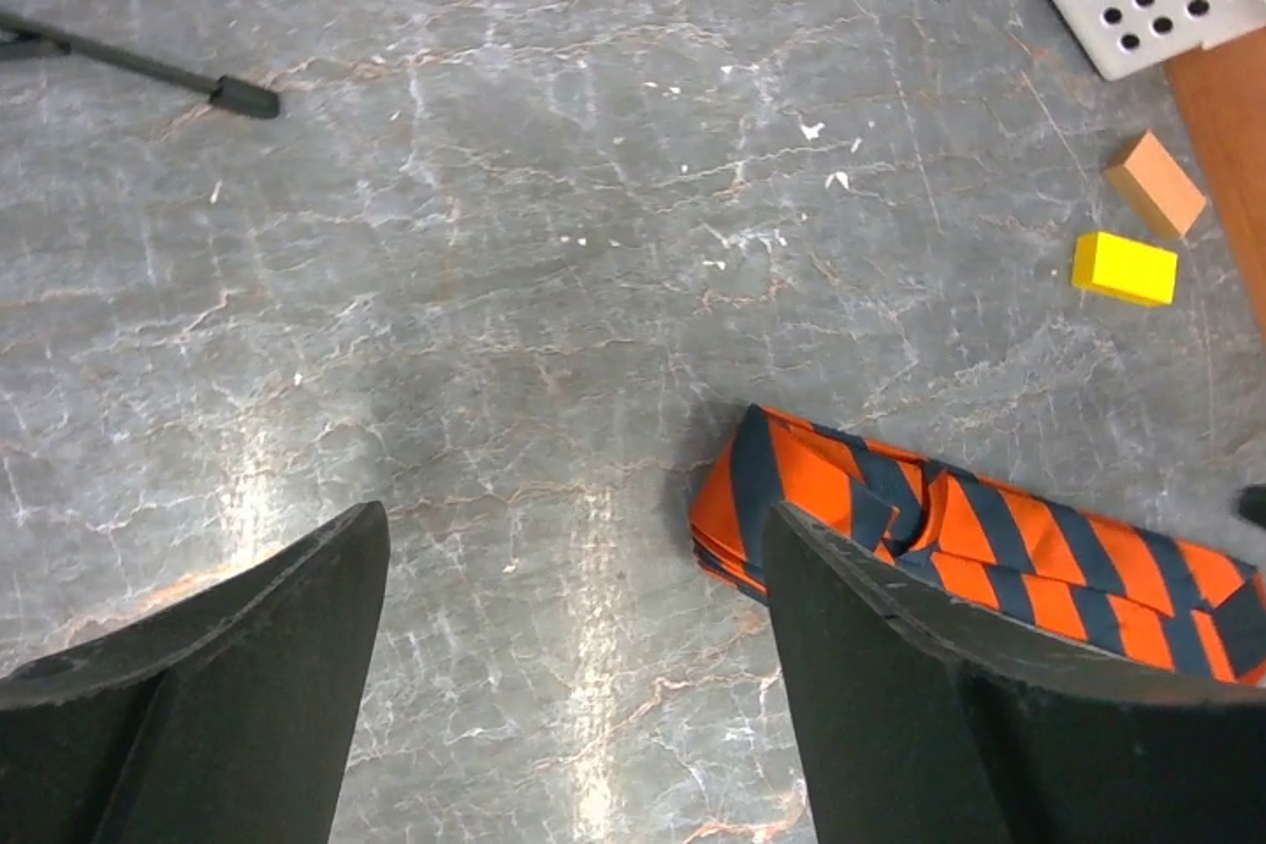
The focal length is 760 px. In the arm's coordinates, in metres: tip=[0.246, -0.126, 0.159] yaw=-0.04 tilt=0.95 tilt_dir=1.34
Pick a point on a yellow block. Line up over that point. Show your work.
Yellow block: pixel (1122, 268)
Where the gripper would land: (478, 488)
Gap right in the image ≈ 0.305 m
Gap up in the image ≈ 0.100 m
Image right, in the arm's axes = (cos(yaw), sin(yaw)) = (cos(-0.04), sin(-0.04)) = (0.999, -0.040)
Image up, in the arm's axes = (-sin(yaw), cos(yaw)) = (0.040, 0.999)
Move = gap right × image right + gap up × image up = 0.305 × (0.999, -0.040) + 0.100 × (0.040, 0.999) = (0.309, 0.088) m
New position = tip + move = (0.246, -0.126) + (0.309, 0.088) = (0.555, -0.038) m
Length of the move = √(0.309² + 0.088²) = 0.321 m
Already lined up (within 0.02 m)? 0.321 ≥ 0.02, so no
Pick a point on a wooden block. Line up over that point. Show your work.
Wooden block: pixel (1154, 183)
Where the gripper would land: (478, 488)
Gap right in the image ≈ 0.326 m
Gap up in the image ≈ 0.142 m
Image right, in the arm's axes = (cos(yaw), sin(yaw)) = (cos(-0.04), sin(-0.04)) = (0.999, -0.040)
Image up, in the arm's axes = (-sin(yaw), cos(yaw)) = (0.040, 0.999)
Move = gap right × image right + gap up × image up = 0.326 × (0.999, -0.040) + 0.142 × (0.040, 0.999) = (0.331, 0.129) m
New position = tip + move = (0.246, -0.126) + (0.331, 0.129) = (0.577, 0.003) m
Length of the move = √(0.331² + 0.129²) = 0.355 m
Already lined up (within 0.02 m)? 0.355 ≥ 0.02, so no
